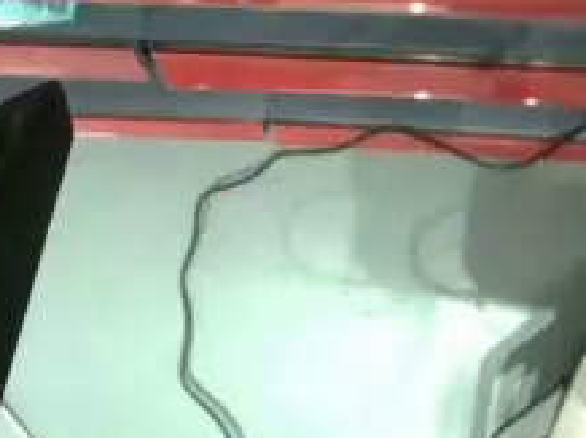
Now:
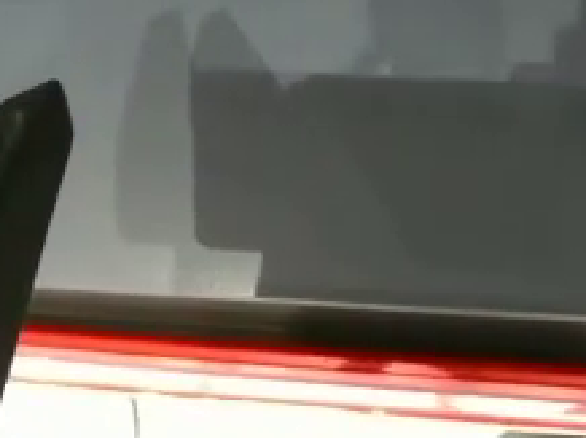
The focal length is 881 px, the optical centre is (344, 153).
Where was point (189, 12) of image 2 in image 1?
out of view
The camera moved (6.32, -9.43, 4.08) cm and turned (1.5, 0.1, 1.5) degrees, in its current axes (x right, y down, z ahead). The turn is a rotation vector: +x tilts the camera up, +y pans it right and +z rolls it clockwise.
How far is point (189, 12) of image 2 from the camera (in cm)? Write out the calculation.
In image 1: out of view, so can't triangulate
Estimated depth ~ 18.2 cm
